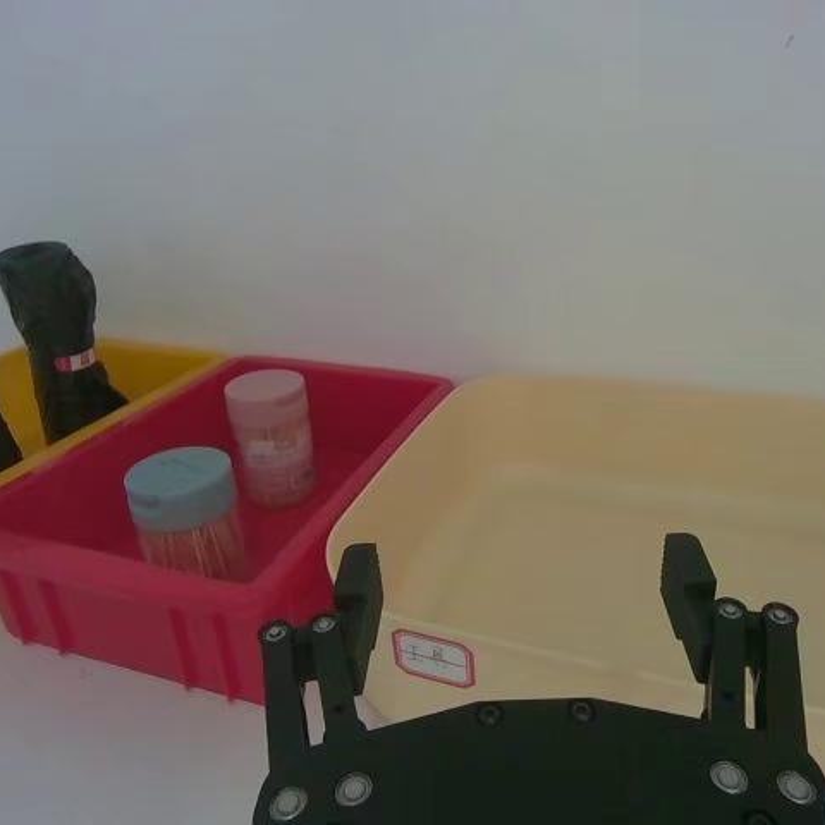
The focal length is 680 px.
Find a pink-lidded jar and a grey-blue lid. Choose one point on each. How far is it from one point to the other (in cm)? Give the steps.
Pink-lidded jar: pixel (268, 399), depth ~ 41.5 cm
Grey-blue lid: pixel (179, 488), depth ~ 31.8 cm
Gap in the image plane ~ 4.5 cm
Depth gap = 41.5 - 31.8 = 9.7 cm
Distance = sqrt(gap in the image plane**2 + depth gap**2) = sqrt(4.5**2 + 9.7**2) = 10.7 cm
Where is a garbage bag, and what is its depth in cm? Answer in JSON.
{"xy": [47, 282], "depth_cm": 41.9}
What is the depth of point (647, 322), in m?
0.43
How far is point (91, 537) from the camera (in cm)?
39.0
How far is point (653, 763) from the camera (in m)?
0.10
